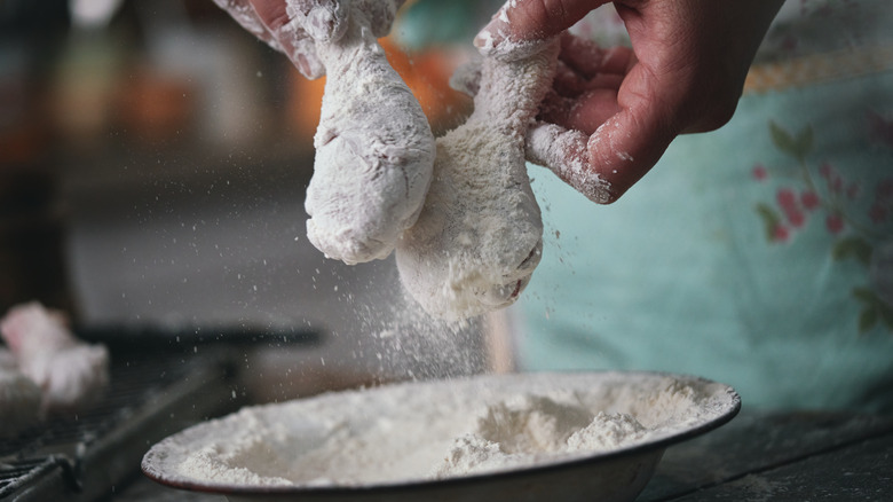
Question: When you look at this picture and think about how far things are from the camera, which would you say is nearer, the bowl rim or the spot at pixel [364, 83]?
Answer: the bowl rim

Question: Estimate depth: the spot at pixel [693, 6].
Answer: 55.6 cm

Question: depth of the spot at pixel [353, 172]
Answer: 55.3 cm

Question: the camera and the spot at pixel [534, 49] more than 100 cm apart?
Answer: nope

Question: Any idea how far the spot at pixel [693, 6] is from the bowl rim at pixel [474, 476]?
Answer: 23.4 cm

